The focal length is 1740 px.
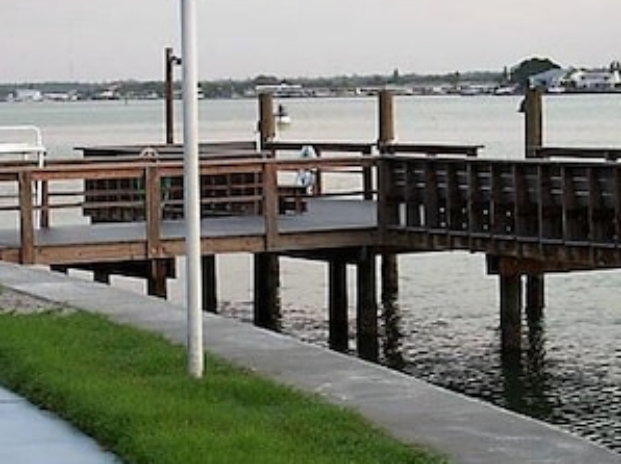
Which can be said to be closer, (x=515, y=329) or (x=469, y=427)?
(x=469, y=427)

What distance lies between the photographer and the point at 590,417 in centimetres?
1878

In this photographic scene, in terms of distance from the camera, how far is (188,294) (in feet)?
38.5

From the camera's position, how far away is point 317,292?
33.1 meters

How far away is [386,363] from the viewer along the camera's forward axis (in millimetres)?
23777

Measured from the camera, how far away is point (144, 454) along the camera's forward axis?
9098 mm

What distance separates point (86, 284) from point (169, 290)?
15.7 metres

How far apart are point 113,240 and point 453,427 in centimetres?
1268

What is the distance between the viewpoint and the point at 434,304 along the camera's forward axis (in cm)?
2999

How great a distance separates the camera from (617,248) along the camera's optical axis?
19175 millimetres

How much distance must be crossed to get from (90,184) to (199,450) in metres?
19.9

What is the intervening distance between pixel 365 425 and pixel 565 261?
1056cm

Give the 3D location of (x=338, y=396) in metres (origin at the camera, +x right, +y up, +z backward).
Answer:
(0.18, -1.04, -11.03)

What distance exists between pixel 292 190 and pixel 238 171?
1.88 meters

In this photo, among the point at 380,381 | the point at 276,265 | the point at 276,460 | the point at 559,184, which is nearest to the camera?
the point at 276,460

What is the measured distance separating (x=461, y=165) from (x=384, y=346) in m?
4.14

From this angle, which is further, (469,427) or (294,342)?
(294,342)

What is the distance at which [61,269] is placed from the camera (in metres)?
25.2

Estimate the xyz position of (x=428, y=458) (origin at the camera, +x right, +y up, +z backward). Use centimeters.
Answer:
(60, -117, -896)

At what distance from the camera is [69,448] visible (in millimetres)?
9636

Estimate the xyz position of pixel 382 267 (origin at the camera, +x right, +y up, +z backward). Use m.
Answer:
(1.24, -0.61, -30.04)

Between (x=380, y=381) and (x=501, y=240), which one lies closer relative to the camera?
(x=380, y=381)

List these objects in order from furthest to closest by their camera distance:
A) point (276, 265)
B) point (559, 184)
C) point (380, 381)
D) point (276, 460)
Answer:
point (276, 265)
point (559, 184)
point (380, 381)
point (276, 460)
